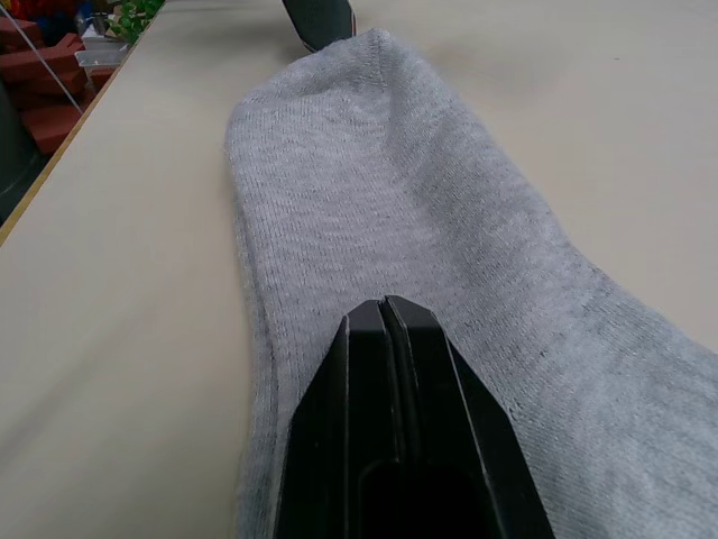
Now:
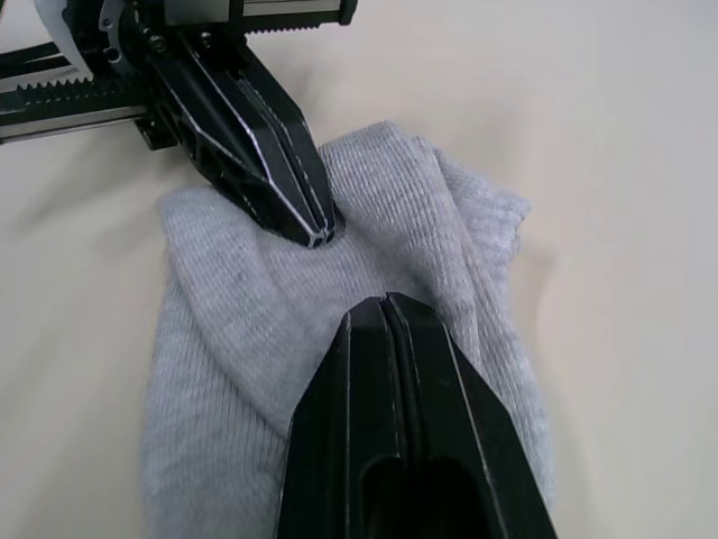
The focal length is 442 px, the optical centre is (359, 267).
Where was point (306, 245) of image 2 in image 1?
moved
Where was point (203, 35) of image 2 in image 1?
moved
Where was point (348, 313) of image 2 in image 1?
on the gripper
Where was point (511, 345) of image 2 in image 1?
moved
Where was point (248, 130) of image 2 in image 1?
moved
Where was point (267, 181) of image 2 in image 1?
moved
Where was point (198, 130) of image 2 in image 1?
moved
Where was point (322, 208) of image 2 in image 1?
moved
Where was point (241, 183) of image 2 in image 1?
moved
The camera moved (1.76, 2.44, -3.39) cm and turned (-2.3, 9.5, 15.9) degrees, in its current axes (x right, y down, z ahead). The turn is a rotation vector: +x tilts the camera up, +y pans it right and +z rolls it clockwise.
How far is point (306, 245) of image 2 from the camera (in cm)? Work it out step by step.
Match in image 1: it moved, so can't triangulate
Depth ≈ 11.6 cm
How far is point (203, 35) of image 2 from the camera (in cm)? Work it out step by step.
Match in image 1: it moved, so can't triangulate
Depth ≈ 12.9 cm
